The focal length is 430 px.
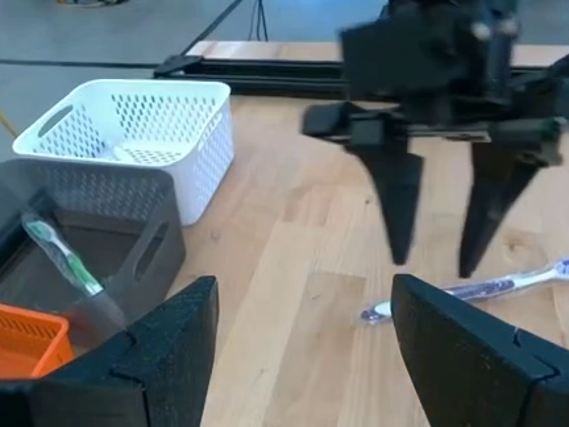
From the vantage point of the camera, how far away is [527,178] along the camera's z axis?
0.240 m

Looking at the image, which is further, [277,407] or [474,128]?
[277,407]

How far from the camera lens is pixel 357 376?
0.301m

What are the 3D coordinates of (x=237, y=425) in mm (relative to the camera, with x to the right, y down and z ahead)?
(-32, 142, 283)

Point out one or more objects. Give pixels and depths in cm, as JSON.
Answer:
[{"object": "green brush", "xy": [70, 257], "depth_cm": 38.9}, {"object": "translucent purple-tipped brush", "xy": [497, 284], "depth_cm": 33.8}]

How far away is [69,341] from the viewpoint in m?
0.305

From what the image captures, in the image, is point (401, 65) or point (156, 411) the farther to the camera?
point (401, 65)

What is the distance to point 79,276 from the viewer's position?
370 mm

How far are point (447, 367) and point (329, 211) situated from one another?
342 millimetres

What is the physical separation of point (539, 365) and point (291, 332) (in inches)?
10.92

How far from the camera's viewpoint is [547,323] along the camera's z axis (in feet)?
1.037

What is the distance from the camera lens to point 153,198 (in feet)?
1.269

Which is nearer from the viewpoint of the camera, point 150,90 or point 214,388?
point 214,388

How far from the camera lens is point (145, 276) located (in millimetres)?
320

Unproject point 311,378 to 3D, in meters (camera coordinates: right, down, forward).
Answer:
(0.019, 0.117, 0.302)

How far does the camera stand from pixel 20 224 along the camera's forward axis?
0.415m

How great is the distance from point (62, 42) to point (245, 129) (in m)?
3.405

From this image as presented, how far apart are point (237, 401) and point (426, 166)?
302 mm
